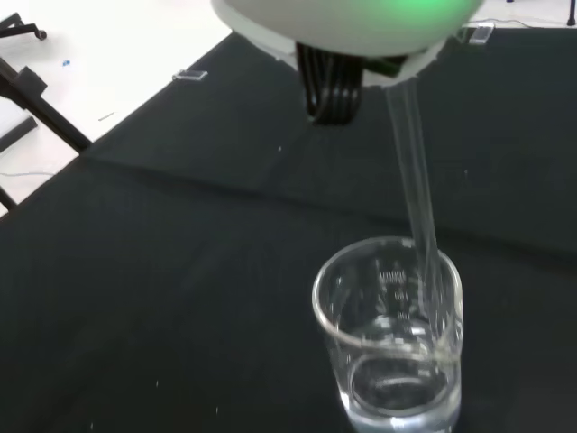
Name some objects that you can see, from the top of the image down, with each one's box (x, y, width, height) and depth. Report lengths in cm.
- black chair base: [0, 14, 47, 27]; 336.7 cm
- clear glass beaker: [313, 237, 150, 196]; 22.7 cm

